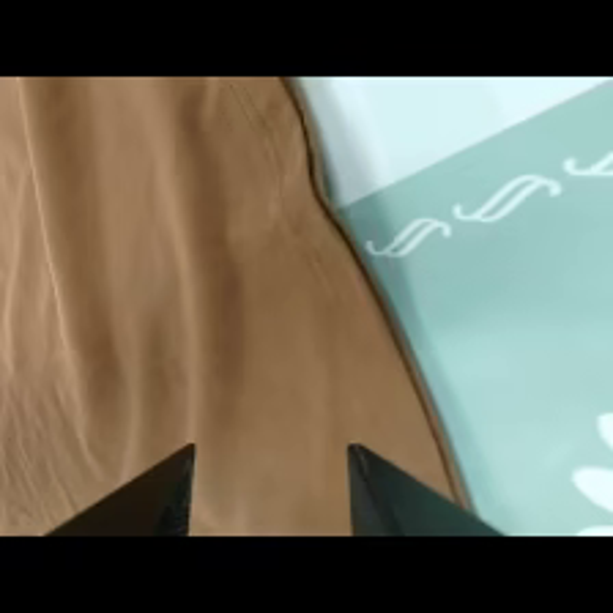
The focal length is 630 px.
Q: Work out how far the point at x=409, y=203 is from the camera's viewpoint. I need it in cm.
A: 22.0 centimeters
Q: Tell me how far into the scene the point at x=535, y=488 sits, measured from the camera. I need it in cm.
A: 21.5 centimeters
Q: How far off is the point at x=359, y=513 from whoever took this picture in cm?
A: 17.9 centimeters
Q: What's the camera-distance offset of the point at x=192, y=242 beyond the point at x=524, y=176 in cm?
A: 9.8 centimeters
